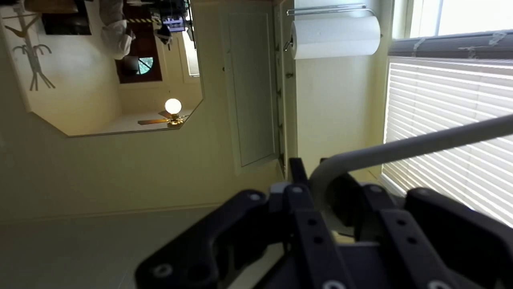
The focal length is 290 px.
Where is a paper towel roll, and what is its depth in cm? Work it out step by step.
Position in the image: (334, 37)
Edges: (292, 40), (380, 34)
Span in pixels = √((380 − 292)² + (40 − 34)²) = 88 px
Real span ≈ 30.4 cm
Depth = focal length × real span / span in pixels = 290 × 30.4 / 88 = 100.2 cm
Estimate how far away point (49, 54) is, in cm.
274.3
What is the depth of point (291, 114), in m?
1.365
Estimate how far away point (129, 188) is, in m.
2.356
